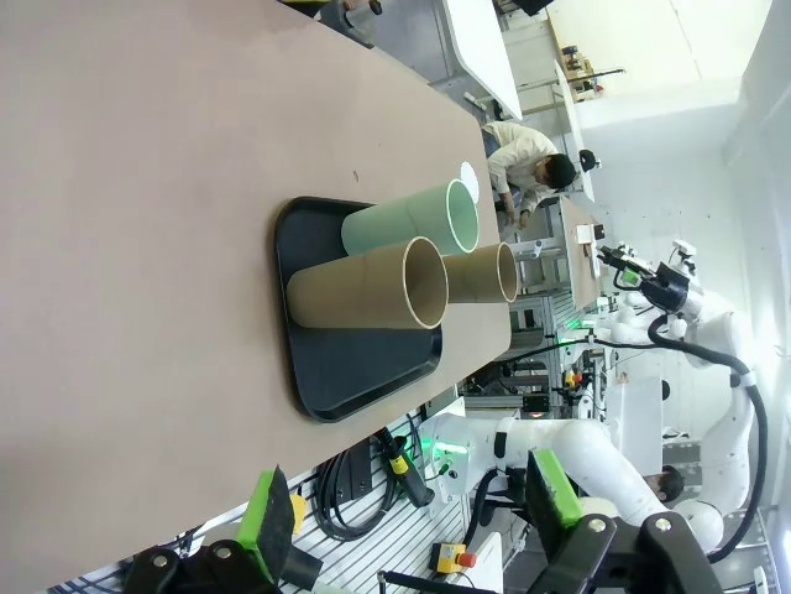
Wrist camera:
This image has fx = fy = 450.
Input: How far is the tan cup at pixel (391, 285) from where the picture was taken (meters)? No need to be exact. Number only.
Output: 0.39
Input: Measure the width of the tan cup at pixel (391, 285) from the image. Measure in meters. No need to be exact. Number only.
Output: 0.07
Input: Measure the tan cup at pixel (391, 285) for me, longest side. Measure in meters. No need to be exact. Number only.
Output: 0.17
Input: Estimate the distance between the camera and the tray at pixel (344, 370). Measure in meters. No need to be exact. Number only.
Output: 0.55
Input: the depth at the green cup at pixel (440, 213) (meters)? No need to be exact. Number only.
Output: 0.48
